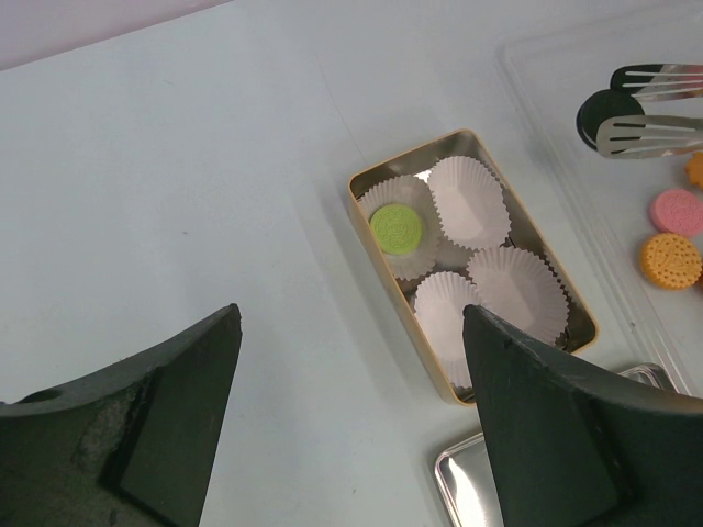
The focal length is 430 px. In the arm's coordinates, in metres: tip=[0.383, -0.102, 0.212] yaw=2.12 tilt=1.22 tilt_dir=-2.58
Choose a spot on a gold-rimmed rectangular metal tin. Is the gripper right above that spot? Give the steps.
Gold-rimmed rectangular metal tin: pixel (419, 159)
Where the gripper would land: (360, 374)
Offset right in the picture ≈ 0.052 m
Offset up in the picture ≈ 0.169 m
Picture right, in the arm's axes = (cos(yaw), sin(yaw)) = (cos(2.12), sin(2.12)) = (-0.522, 0.853)
Picture up, in the arm's axes = (-sin(yaw), cos(yaw)) = (-0.853, -0.522)
Move = offset right · picture right + offset up · picture up = 0.052 · (-0.522, 0.853) + 0.169 · (-0.853, -0.522) = (-0.171, -0.044) m
Target = tip + move = (0.383, -0.102) + (-0.171, -0.044) = (0.212, -0.146) m
Length of the move = √((-0.171)² + (-0.044)²) = 0.177 m
Lined up (within 0.02 m)? 0.177 ≥ 0.02, so no
